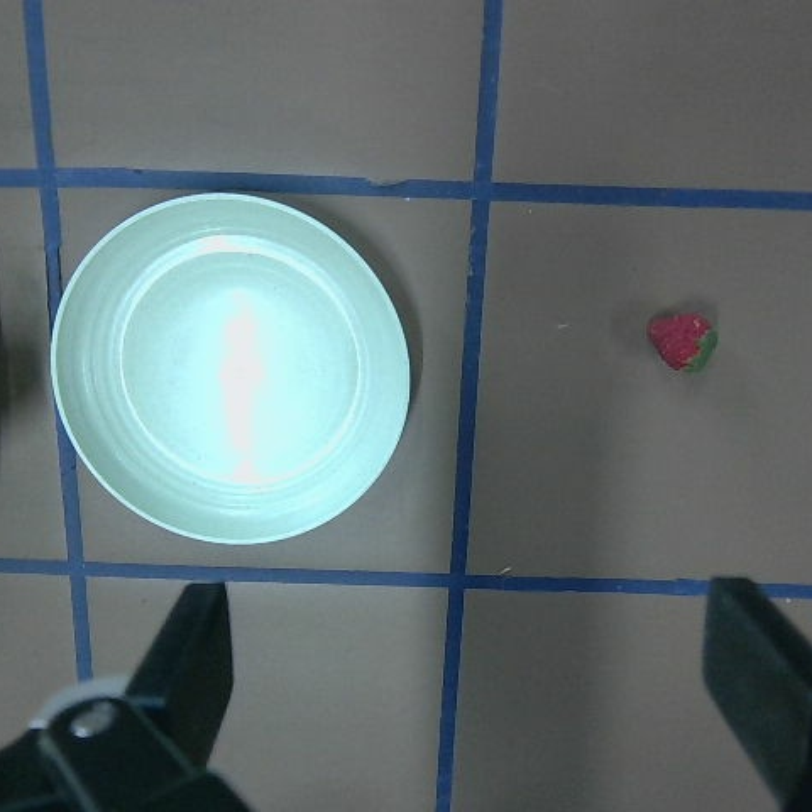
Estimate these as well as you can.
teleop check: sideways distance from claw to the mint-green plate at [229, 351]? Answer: left by 0.121 metres
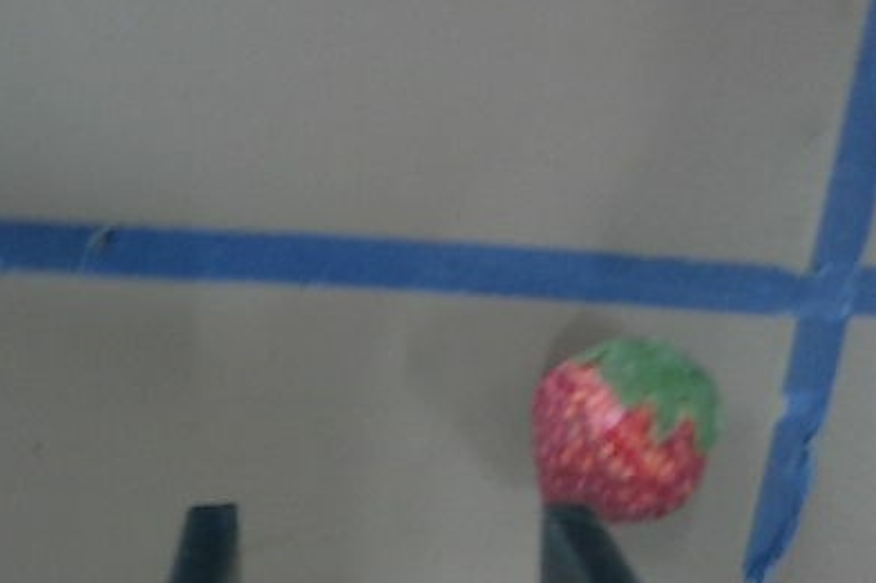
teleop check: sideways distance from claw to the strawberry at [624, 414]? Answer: right by 0.042 metres
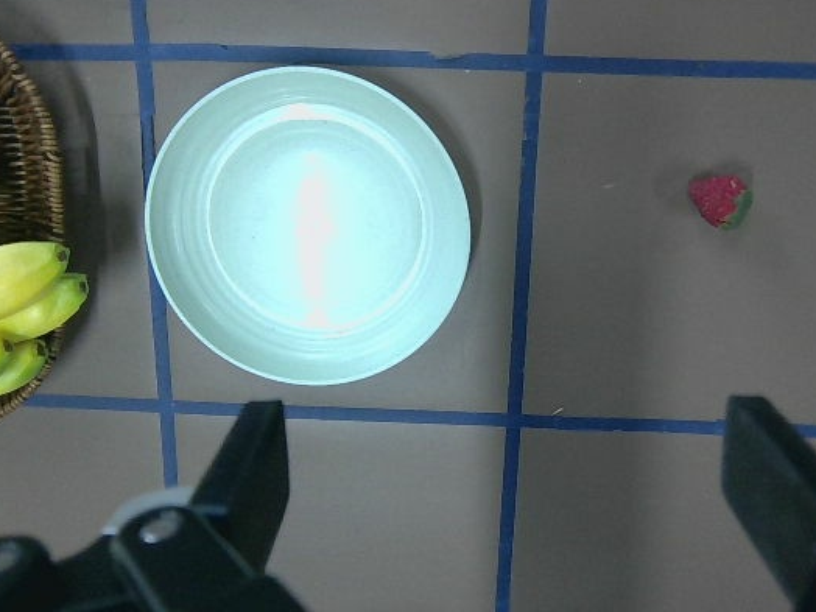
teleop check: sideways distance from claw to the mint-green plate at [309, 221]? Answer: left by 0.108 metres
